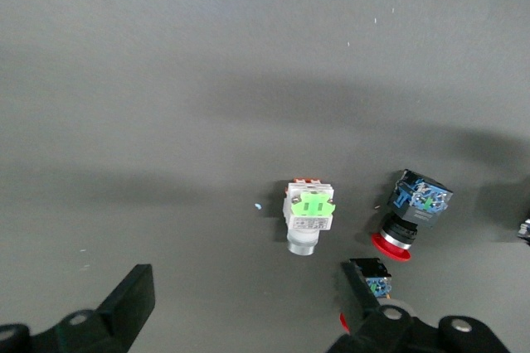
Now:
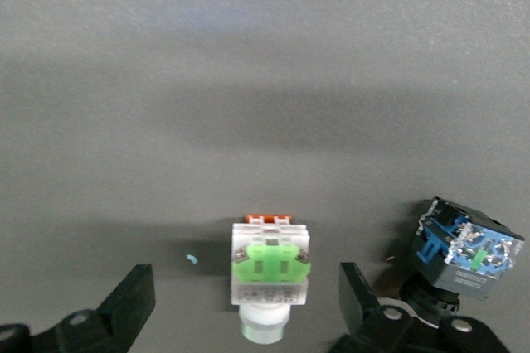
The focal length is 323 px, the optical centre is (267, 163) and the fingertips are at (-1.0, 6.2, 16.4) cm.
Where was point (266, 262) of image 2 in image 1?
[311, 203]
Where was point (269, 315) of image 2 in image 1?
[307, 236]
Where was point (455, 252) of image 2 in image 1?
[415, 199]
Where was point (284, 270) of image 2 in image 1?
[320, 208]
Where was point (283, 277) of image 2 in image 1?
[319, 212]
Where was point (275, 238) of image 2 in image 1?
[315, 190]
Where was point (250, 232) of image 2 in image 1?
[299, 187]
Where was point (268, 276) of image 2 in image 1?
[311, 212]
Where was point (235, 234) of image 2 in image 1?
[291, 188]
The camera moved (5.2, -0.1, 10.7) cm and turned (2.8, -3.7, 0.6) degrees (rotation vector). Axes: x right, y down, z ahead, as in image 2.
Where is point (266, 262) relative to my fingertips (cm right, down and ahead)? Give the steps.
Match in image 1: (311, 203)
Lens distortion: small
Without the rotation = (311, 203) rotated by (-2.8, 3.7, -0.6) degrees = (333, 219)
Disparity in x = 333 - 266 = 67 px
Pixels from centre = 333 - 267 = 66 px
Depth = (focal length · move right - pixels from centre · move ahead) / disparity = (323 · 5.2 - 66 · 10.7) / 67 = (1679.6 - 706.2) / 67 = 973.4 / 67 = 14.5 cm
Right of the camera = (x - centre x) · depth / focal length = (266 - 267) · 14.5 / 323 = 0.0 cm
Down from the camera = (y - centre y) · depth / focal length = (262 - 163) · 14.5 / 323 = 4.4 cm
Offset = (right, down, depth) - fingertips = (0.0, 4.4, 14.5) - (-1.0, 6.2, 16.4) = (1.0, -1.8, -1.9) cm
Is that point where the fingertips would close? no
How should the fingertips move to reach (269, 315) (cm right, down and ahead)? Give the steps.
Match in image 1: (307, 236)
Lens distortion: small
Without the rotation = (307, 236) rotated by (-2.8, 3.7, -0.6) degrees = (330, 253)
Disparity in y = 253 - 315 = -62 px
Pixels from centre = 253 - 163 = 90 px
Depth = (focal length · move down - pixels from centre · move ahead) / disparity = (323 · (-0.1) - 90 · 10.7) / (-62) = (-32.3 - 963) / (-62) = -995.3 / (-62) = 16.1 cm
Right of the camera = (x - centre x) · depth / focal length = (269 - 267) · 16.1 / 323 = 0.1 cm
Down from the camera = (y - centre y) · depth / focal length = (315 - 163) · 16.1 / 323 = 7.6 cm
Offset = (right, down, depth) - fingertips = (0.1, 7.6, 16.1) - (-1.0, 6.2, 16.4) = (1.1, 1.4, -0.3) cm
Is that point where the fingertips would close? maybe
